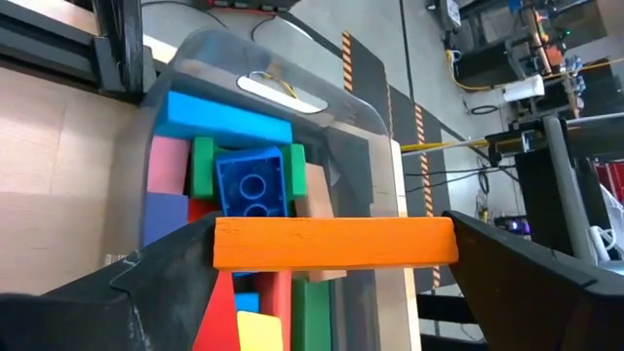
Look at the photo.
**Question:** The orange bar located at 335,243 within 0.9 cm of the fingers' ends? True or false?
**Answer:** false

